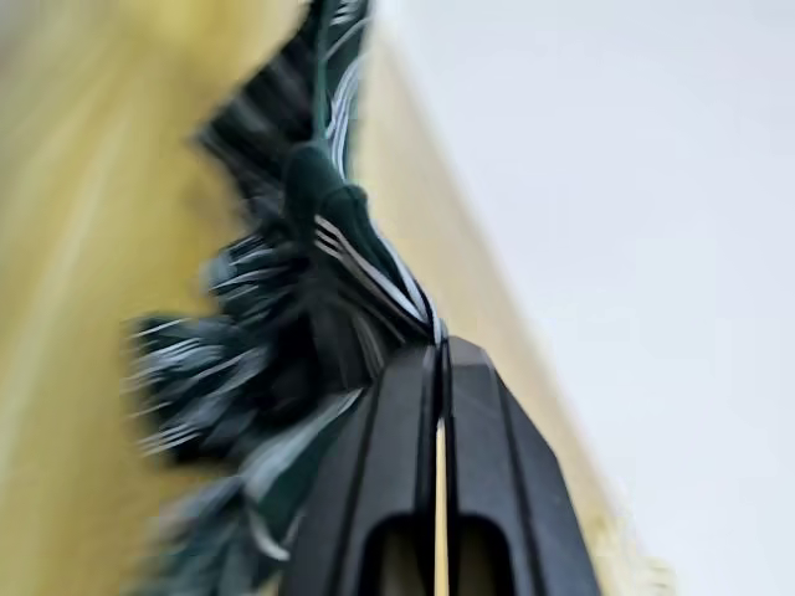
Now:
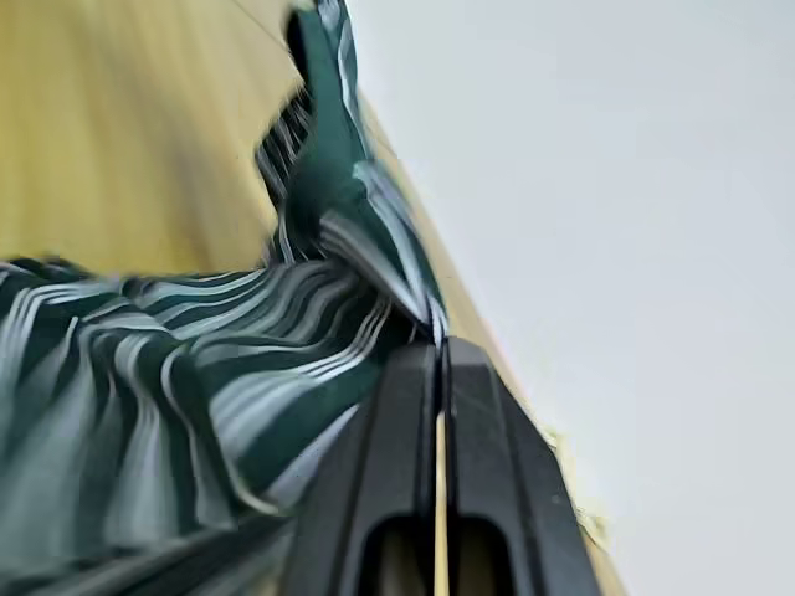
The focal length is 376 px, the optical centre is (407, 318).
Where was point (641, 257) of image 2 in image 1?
[758, 367]
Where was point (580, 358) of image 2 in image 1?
[695, 478]
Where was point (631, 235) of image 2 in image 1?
[743, 342]
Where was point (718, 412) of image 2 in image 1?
out of view
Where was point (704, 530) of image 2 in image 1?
out of view
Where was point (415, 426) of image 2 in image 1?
on the gripper
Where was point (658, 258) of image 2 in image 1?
[779, 369]
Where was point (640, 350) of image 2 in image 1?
[767, 474]
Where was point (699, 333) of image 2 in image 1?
out of view
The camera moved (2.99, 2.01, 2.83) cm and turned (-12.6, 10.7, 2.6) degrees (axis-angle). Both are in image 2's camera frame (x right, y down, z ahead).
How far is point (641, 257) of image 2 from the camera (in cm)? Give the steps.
Same point in image 1: (758, 367)
Lens distortion: small
With the camera's turn undone = (758, 367) rotated by (12.6, -10.7, -2.6) degrees = (645, 270)
Disparity in y = 270 - 257 = 13 px
Pixels from centre = 270 - 318 = -48 px
Depth = (focal length · move down - pixels from centre · move ahead) / disparity = (376 · 2.01 - (-48) · 2.83) / 13 = (755.76 - (-135.84)) / 13 = 891.6 / 13 = 68.6 cm
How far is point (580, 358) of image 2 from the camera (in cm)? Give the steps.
Same point in image 1: (695, 478)
Lens distortion: small
With the camera's turn undone = (695, 478) rotated by (12.6, -10.7, -2.6) degrees = (588, 366)
Disparity in x = 588 - 580 = 8 px, too small to triangulate
Depth ≈ 71.6 cm
